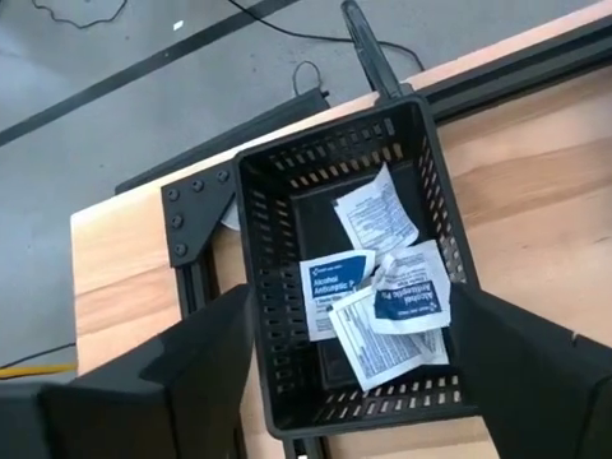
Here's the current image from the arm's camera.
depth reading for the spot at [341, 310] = 23 cm
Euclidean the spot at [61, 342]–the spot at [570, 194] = 161 cm
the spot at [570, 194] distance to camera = 22 cm
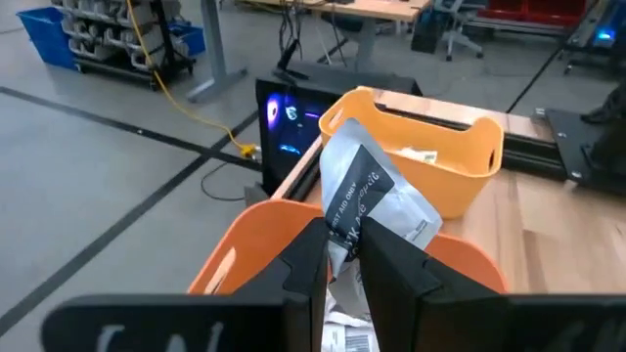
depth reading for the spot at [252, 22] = 406 cm
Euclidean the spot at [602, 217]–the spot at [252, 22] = 438 cm
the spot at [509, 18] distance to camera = 356 cm
